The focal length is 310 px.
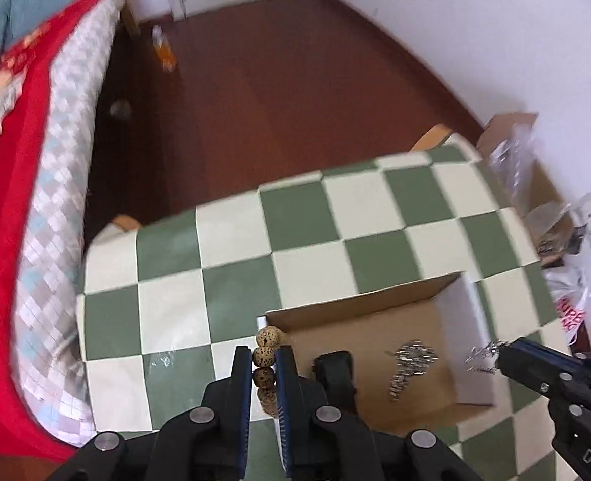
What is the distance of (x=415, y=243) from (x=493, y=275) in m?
0.10

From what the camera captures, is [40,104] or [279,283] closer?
[279,283]

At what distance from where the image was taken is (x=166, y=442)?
5.4 centimetres

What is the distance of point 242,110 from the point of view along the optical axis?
1.02 m

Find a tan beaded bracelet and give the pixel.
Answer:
[264, 357]

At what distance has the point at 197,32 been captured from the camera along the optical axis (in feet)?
4.44

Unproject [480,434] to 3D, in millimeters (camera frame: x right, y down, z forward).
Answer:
(194, 184, 224)

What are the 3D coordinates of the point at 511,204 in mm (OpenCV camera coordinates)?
(291, -56, 341)

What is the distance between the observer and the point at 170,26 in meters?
1.44

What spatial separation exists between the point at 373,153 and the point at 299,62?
57.8 cm

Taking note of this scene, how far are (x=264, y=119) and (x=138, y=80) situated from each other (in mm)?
719

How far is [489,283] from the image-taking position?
0.29m

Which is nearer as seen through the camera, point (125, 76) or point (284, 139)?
point (284, 139)

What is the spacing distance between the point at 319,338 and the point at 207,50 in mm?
1471

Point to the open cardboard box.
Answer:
(380, 304)

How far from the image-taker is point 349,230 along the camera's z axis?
12.58 inches

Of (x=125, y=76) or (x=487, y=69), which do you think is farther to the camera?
(x=125, y=76)

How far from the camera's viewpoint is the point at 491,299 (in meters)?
0.29

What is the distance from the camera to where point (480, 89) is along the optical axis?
2.784ft
